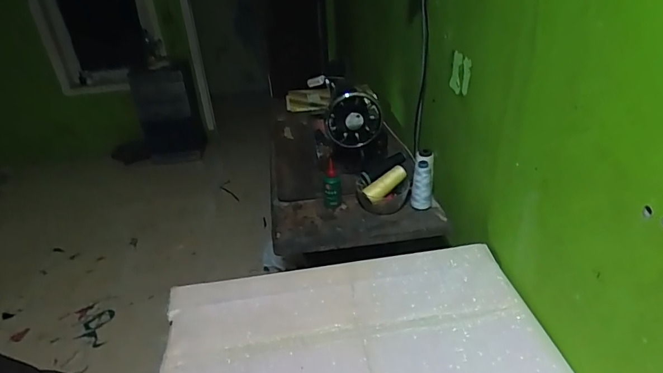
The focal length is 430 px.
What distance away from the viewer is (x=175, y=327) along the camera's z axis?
0.714 meters

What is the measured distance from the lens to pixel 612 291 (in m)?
0.530

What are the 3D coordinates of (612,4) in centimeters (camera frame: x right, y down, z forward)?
(30.6, -19.8, 46.6)

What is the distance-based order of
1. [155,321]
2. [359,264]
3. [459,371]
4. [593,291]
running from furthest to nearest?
1. [155,321]
2. [359,264]
3. [459,371]
4. [593,291]

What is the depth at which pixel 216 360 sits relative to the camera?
66.0 centimetres

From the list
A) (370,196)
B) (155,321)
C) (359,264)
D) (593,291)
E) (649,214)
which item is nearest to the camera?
(649,214)

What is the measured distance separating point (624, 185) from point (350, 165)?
67.3 centimetres

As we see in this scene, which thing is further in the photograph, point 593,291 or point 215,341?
point 215,341

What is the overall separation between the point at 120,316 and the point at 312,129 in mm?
1140

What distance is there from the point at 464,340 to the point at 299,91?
106.6 centimetres

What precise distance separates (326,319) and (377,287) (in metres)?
0.111

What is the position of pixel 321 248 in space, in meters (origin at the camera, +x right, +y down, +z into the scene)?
(-0.022, 0.131, 0.897)

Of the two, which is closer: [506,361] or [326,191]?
[506,361]

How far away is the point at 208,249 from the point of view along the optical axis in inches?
78.32

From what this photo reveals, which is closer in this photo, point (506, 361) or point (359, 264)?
point (506, 361)

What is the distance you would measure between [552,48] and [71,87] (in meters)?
2.599

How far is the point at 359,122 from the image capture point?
99.3 centimetres

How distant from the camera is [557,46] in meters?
0.545

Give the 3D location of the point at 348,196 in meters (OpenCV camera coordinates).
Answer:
(0.041, 0.023, 1.017)

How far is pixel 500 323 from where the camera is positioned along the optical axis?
2.285 ft

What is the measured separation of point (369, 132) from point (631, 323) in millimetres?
651

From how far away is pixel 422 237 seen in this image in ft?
2.990

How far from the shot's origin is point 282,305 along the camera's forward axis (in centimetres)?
75.2
